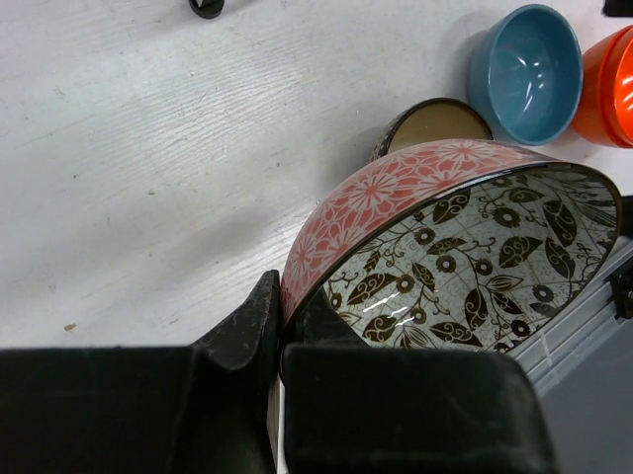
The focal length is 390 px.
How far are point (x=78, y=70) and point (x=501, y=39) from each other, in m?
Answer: The distance is about 0.347 meters.
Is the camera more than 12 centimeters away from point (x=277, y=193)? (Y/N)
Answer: Y.
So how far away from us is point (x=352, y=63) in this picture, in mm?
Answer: Roughly 313 millimeters from the viewpoint.
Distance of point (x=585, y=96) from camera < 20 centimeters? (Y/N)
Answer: N.
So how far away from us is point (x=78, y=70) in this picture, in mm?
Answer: 244 millimeters or so.
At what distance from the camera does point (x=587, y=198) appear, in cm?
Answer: 12.0 centimeters.
